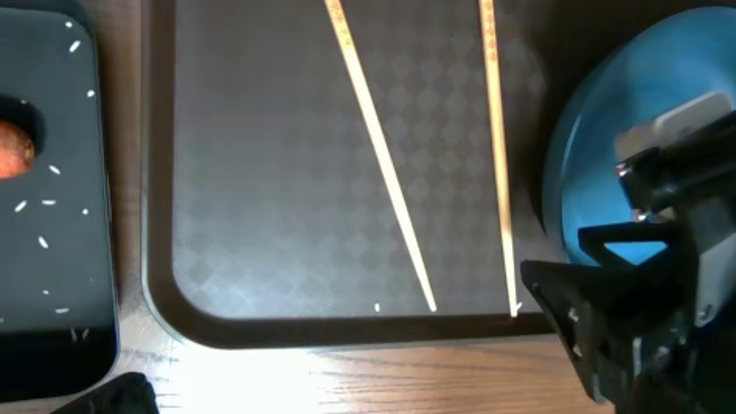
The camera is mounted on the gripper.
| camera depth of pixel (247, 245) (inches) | 11 |
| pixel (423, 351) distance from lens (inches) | 13 |
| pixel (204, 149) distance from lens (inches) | 11 |
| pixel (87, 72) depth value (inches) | 10 |
